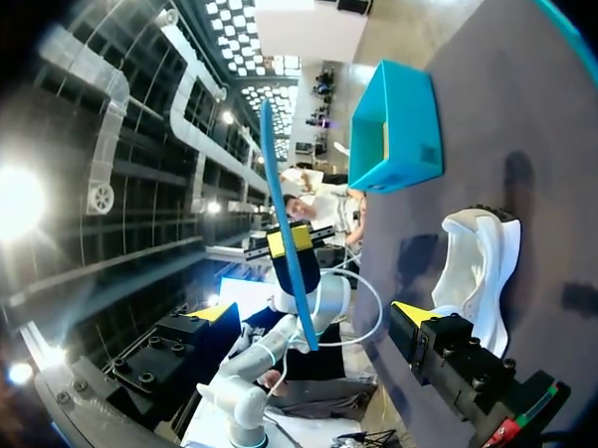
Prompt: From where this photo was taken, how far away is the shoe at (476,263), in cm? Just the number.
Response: 22.1

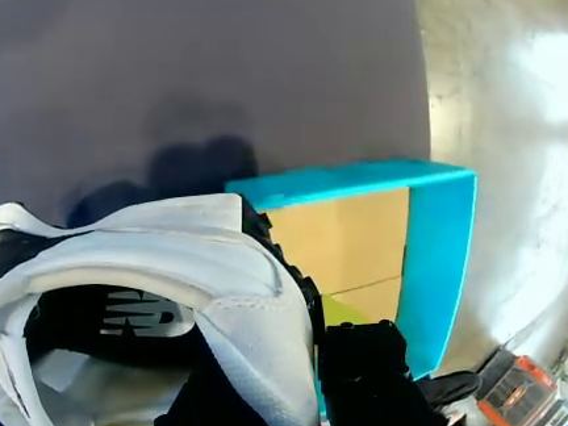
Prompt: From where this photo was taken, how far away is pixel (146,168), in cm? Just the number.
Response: 33.8

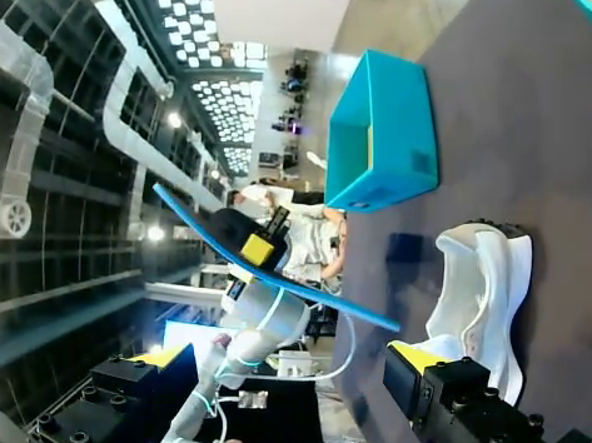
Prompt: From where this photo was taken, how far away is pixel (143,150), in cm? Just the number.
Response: 577.8

